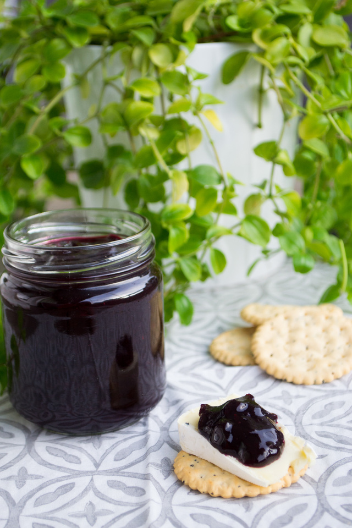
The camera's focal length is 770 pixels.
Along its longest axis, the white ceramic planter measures 17 cm.
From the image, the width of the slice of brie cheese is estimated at 3 cm.
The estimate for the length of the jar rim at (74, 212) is 7 cm.
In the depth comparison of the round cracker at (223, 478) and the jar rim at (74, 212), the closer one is the round cracker.
